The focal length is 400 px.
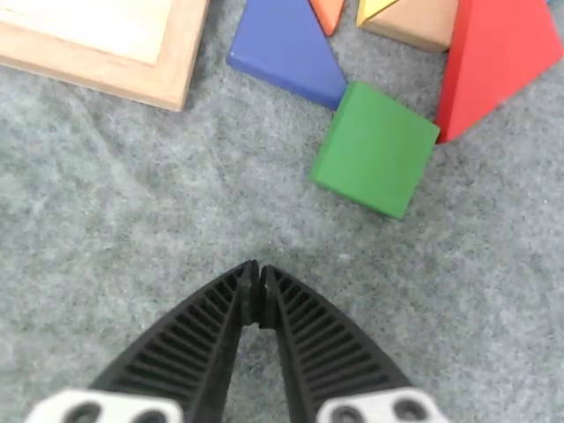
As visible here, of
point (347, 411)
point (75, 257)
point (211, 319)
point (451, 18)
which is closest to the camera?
point (347, 411)

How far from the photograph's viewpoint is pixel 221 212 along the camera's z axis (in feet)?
0.44

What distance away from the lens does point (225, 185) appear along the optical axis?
134 millimetres

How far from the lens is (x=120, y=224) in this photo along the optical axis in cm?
12.7

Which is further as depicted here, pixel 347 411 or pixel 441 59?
pixel 441 59

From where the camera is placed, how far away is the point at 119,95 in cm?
12.8

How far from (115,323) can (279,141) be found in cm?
8.0

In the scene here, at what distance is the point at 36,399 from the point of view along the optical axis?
121 mm

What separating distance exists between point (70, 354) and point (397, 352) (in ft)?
0.36

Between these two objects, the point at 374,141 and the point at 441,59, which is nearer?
the point at 374,141

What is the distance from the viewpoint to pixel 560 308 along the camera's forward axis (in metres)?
0.16

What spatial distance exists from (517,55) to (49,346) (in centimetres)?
18.4

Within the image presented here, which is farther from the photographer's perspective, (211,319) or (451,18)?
(451,18)

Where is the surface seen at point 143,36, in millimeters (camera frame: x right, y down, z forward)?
(-42, -53, 125)

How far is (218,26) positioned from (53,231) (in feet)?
0.28

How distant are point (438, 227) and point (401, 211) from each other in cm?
2.7

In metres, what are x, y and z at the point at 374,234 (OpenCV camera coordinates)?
(0.035, 0.010, 0.144)

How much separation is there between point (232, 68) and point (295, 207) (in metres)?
0.05

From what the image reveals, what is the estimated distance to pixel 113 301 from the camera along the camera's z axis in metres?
0.13

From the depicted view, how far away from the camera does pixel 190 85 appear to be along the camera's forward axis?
0.440 ft

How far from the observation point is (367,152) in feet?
0.42

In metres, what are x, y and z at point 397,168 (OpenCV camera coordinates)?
(0.039, -0.012, 0.130)

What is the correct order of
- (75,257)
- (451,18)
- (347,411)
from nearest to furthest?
(347,411) → (75,257) → (451,18)
